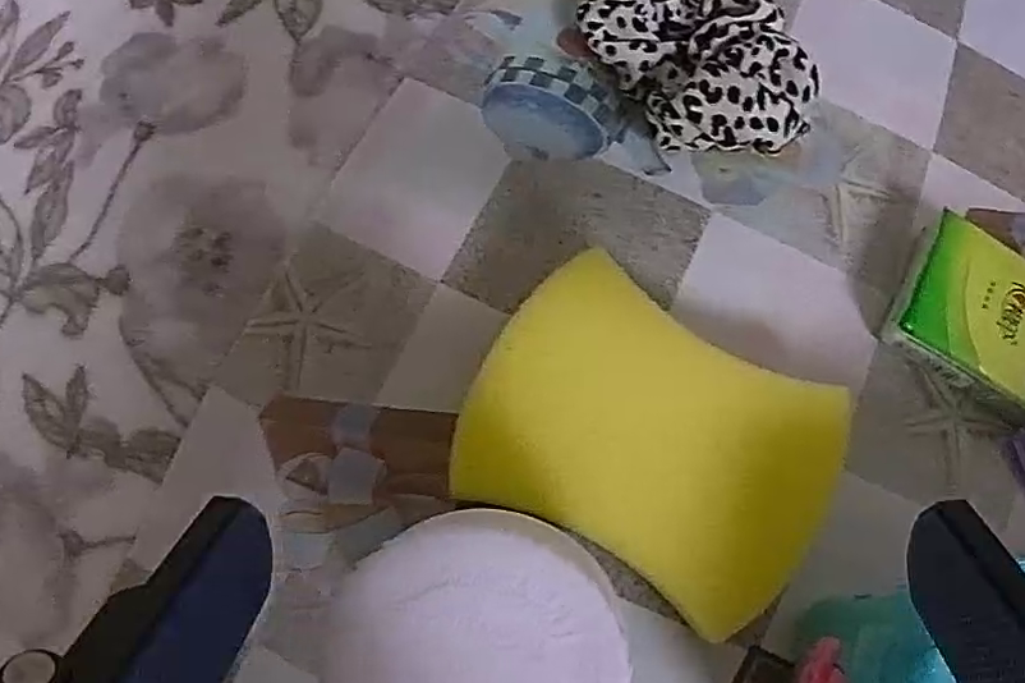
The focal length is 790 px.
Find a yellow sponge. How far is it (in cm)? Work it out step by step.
Pixel: (652, 417)
Opposite edges: (487, 353), (815, 536)
Apparent span = √((815 - 487)² + (536 - 353)²) = 376 px
Actual span ≈ 10.0 cm
Depth = focal length · actual span / apparent span = 790 · 10.0 / 376 = 21.0 cm
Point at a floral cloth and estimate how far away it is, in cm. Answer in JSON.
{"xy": [10, 109], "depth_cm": 25.5}
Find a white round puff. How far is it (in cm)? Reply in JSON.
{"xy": [478, 674], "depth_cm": 11.1}
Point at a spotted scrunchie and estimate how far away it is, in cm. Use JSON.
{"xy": [697, 51], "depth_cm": 24.1}
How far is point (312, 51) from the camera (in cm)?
26.9
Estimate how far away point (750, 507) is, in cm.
19.7
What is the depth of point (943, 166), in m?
0.269
